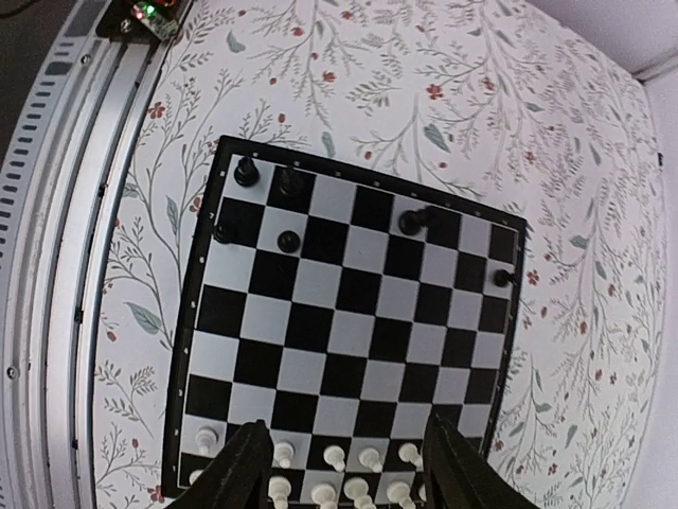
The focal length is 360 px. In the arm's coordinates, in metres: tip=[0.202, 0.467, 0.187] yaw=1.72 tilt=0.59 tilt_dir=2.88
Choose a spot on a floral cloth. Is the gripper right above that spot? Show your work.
Floral cloth: pixel (477, 100)
Going straight down, the gripper lands at: (285, 349)
Offset right in the image ≈ 0.193 m
Offset up in the image ≈ 0.229 m
Image right, in the arm's axes = (cos(yaw), sin(yaw)) = (cos(1.72), sin(1.72)) = (-0.149, 0.989)
Image up, in the arm's axes = (-sin(yaw), cos(yaw)) = (-0.989, -0.149)
Move = offset right * image right + offset up * image up = 0.193 * (-0.149, 0.989) + 0.229 * (-0.989, -0.149) = (-0.255, 0.157) m
Goal = tip + move = (0.202, 0.467) + (-0.255, 0.157) = (-0.053, 0.624) m
Distance to move = sqrt((-0.255)^2 + 0.157^2) = 0.299 m
Lined up (within 0.02 m)? 0.299 >= 0.02, so no
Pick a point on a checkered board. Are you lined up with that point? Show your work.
Checkered board: pixel (342, 338)
Going straight down, the gripper lands at: (285, 349)
Offset right in the image ≈ 0.041 m
Offset up in the image ≈ 0.006 m
Image right, in the arm's axes = (cos(yaw), sin(yaw)) = (cos(1.72), sin(1.72)) = (-0.149, 0.989)
Image up, in the arm's axes = (-sin(yaw), cos(yaw)) = (-0.989, -0.149)
Move = offset right * image right + offset up * image up = 0.041 * (-0.149, 0.989) + 0.006 * (-0.989, -0.149) = (-0.012, 0.040) m
Goal = tip + move = (0.202, 0.467) + (-0.012, 0.040) = (0.190, 0.507) m
Distance to move = sqrt((-0.012)^2 + 0.040^2) = 0.042 m
Lined up (within 0.02 m)? 0.042 >= 0.02, so no
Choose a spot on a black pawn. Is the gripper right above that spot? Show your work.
Black pawn: pixel (246, 175)
Going straight down, the gripper lands at: (285, 349)
Offset right in the image ≈ -0.028 m
Offset up in the image ≈ 0.122 m
Image right, in the arm's axes = (cos(yaw), sin(yaw)) = (cos(1.72), sin(1.72)) = (-0.149, 0.989)
Image up, in the arm's axes = (-sin(yaw), cos(yaw)) = (-0.989, -0.149)
Move = offset right * image right + offset up * image up = -0.028 * (-0.149, 0.989) + 0.122 * (-0.989, -0.149) = (-0.116, -0.046) m
Goal = tip + move = (0.202, 0.467) + (-0.116, -0.046) = (0.086, 0.421) m
Distance to move = sqrt((-0.116)^2 + (-0.046)^2) = 0.125 m
Lined up (within 0.02 m)? 0.125 >= 0.02, so no
